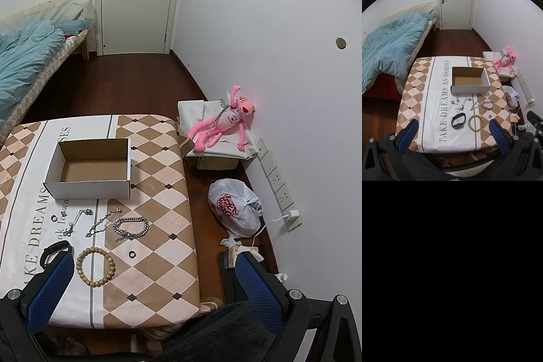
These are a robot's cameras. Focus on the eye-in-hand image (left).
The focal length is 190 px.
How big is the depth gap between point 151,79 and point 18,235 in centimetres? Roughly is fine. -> It's 135 cm deeper.
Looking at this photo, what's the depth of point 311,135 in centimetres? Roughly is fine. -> About 57 cm from the camera.
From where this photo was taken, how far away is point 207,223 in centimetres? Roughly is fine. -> Roughly 89 cm.
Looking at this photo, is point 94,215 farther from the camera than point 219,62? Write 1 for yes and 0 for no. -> 0
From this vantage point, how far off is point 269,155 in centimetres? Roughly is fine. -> The camera is 82 cm from point 269,155.
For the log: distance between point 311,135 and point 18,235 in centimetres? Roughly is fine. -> It's about 92 cm.
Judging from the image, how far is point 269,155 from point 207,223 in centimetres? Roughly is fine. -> About 43 cm, straight-line.
